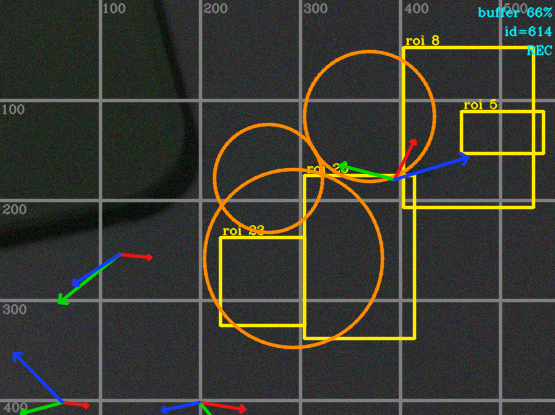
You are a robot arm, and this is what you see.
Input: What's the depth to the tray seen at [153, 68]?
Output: approx. 14.0 inches
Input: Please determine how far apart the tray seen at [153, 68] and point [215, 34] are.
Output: approx. 1.5 inches
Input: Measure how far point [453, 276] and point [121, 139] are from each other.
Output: approx. 5.9 inches
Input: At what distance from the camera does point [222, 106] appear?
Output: approx. 14.1 inches
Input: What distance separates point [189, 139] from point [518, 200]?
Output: approx. 5.5 inches
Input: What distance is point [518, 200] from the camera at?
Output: approx. 13.4 inches
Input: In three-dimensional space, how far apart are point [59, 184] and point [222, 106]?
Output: approx. 3.2 inches
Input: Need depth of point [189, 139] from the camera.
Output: approx. 13.8 inches
